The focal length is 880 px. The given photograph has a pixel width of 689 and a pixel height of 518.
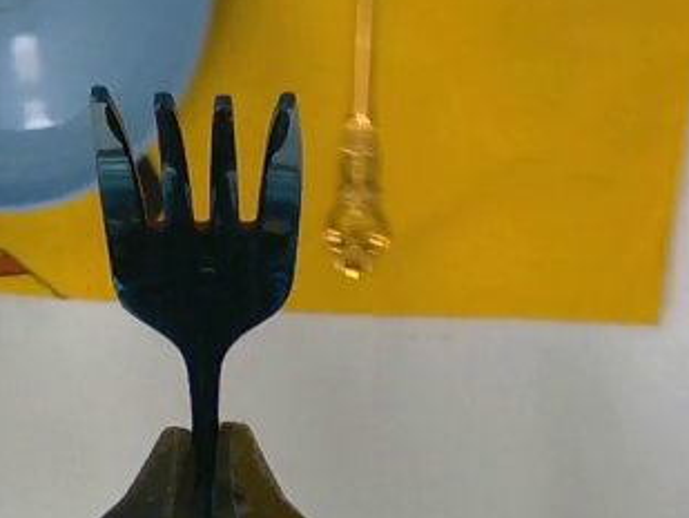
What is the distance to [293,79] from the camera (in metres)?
0.35

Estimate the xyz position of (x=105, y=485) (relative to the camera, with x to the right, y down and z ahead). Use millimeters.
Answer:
(-121, 115, 428)

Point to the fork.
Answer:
[199, 246]

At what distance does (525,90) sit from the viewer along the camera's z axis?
0.34m

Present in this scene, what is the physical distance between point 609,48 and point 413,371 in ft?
0.49

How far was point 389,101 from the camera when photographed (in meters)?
0.35

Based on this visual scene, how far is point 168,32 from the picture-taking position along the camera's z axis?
0.34m

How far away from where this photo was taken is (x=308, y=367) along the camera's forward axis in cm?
38.9

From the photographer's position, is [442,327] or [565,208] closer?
[565,208]

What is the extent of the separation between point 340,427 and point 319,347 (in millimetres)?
41

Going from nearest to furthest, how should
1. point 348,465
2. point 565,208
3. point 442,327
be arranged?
1. point 565,208
2. point 442,327
3. point 348,465

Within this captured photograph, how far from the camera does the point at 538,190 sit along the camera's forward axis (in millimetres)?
349

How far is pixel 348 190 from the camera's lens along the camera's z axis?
14.12 inches

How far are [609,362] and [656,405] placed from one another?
27 millimetres

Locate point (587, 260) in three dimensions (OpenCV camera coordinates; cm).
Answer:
(9.3, 0.1, 35.5)

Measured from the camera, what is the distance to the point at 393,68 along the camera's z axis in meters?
0.34

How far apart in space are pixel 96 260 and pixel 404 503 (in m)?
0.18

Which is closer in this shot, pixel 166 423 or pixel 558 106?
pixel 558 106
